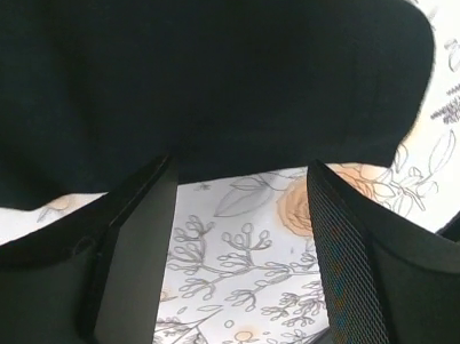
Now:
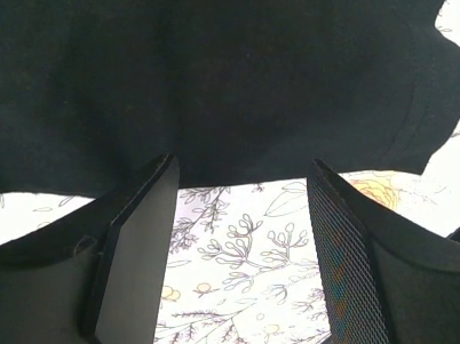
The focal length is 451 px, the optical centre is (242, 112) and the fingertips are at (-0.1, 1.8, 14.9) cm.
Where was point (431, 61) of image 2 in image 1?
[379, 29]
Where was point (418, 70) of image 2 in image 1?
[361, 43]
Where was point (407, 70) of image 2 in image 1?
[347, 43]
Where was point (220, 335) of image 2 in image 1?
out of view
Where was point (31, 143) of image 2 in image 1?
out of view
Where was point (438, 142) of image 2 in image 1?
[401, 128]
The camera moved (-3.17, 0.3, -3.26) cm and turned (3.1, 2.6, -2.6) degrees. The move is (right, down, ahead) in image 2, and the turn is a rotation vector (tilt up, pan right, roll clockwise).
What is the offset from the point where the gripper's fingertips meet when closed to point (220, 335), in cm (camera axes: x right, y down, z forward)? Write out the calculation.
Same point in image 1: out of view, so can't triangulate
Depth ~ 25.4 cm
Right of the camera ~ -1.3 cm
Down from the camera ~ 12.7 cm
From the fingertips = (right, down, depth) - fingertips = (-1.3, 12.7, 25.4) - (-0.1, 1.8, 14.9) = (-1.2, 10.9, 10.5) cm
Would closing now pinch that exact spot? no
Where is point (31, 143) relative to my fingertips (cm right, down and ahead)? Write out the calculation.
Same point in image 1: out of view, so can't triangulate
Depth ~ 17.4 cm
Right of the camera = (x - centre x) * depth / focal length = (31 - 242) * 17.4 / 451 = -8.1 cm
Down from the camera = (y - centre y) * depth / focal length = (143 - 112) * 17.4 / 451 = 1.2 cm
From the fingertips = (right, down, depth) - fingertips = (-8.1, 1.2, 17.4) - (-0.1, 1.8, 14.9) = (-8.0, -0.6, 2.5) cm
Would closing now pinch that exact spot? no
